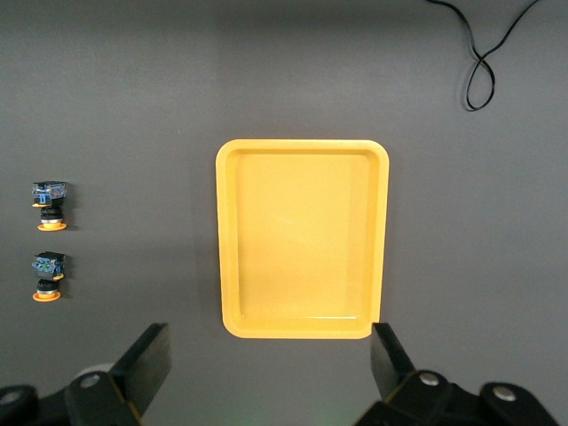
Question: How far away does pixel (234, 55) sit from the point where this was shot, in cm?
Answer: ~52.0 centimetres.

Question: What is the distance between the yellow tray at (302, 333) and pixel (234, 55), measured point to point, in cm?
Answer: ~46.2 centimetres.

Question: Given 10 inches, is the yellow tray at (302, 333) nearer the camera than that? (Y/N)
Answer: N.

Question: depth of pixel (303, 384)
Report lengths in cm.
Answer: ~63.5 centimetres.

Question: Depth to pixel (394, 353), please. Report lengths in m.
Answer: ~0.120 metres.

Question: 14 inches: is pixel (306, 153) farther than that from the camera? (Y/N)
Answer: Y.

